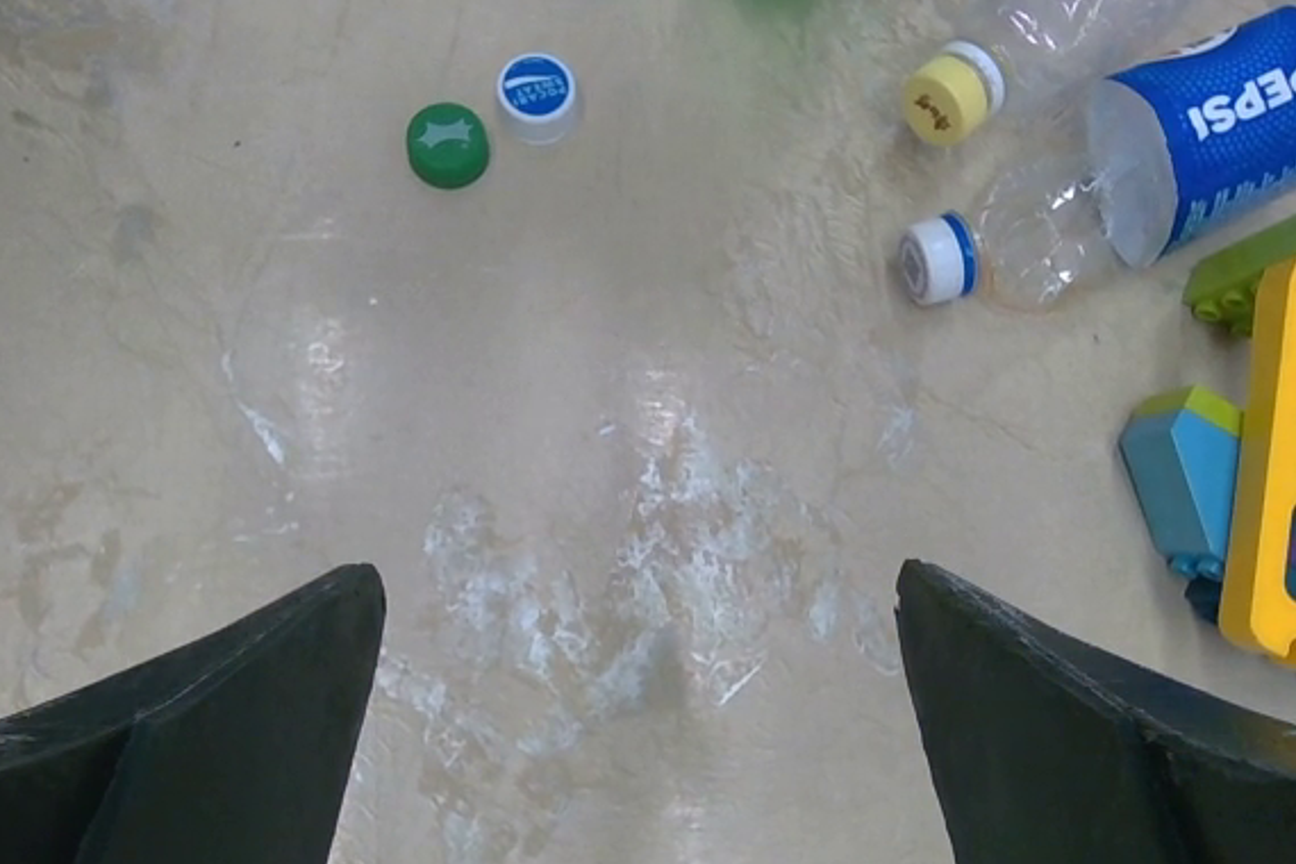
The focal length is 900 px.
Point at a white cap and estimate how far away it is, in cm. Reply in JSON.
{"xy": [937, 248], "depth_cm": 31.4}
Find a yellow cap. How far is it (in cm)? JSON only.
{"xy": [949, 101], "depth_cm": 31.2}
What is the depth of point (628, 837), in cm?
29.4
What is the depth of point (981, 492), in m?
0.328
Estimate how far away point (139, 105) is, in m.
0.329
